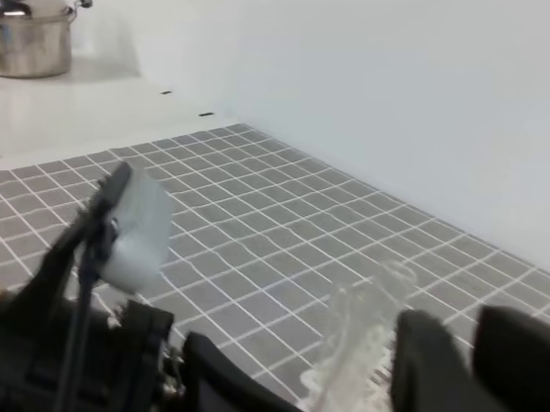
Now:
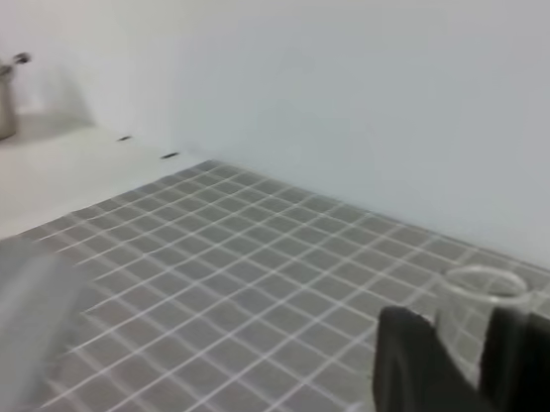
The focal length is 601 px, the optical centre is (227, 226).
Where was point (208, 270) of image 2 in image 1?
[225, 216]
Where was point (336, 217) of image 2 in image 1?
[347, 190]
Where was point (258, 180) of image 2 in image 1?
[282, 148]
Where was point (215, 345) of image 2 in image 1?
[221, 274]
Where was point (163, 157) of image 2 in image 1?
[200, 115]
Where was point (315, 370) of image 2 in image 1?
[302, 306]
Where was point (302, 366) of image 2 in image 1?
[292, 302]
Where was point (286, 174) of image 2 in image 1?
[309, 146]
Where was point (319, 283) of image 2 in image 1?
[320, 241]
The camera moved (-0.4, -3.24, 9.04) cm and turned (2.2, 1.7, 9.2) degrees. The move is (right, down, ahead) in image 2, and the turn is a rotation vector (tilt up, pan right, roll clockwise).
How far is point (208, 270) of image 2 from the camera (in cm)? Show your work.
Same point in image 1: (225, 216)
Lens distortion: small
Without the rotation = (225, 216) rotated by (-2.2, -1.7, -9.2) degrees = (208, 241)
Disparity in y = 241 - 270 = -29 px
Pixels from centre = 241 - 226 = 15 px
Depth = (focal length · move down - pixels from centre · move ahead) / disparity = (601 · (-3.24) - 15 · 9.04) / (-29) = (-1947.24 - 135.6) / (-29) = -2082.84 / (-29) = 71.8 cm
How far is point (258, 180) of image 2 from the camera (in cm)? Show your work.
Same point in image 1: (282, 148)
Lens distortion: small
Without the rotation = (282, 148) rotated by (-2.2, -1.7, -9.2) degrees = (253, 165)
Disparity in y = 165 - 180 = -15 px
Pixels from centre = 165 - 226 = -61 px
Depth = (focal length · move down - pixels from centre · move ahead) / disparity = (601 · (-3.24) - (-61) · 9.04) / (-15) = (-1947.24 - (-551.44)) / (-15) = -1395.8 / (-15) = 93.1 cm
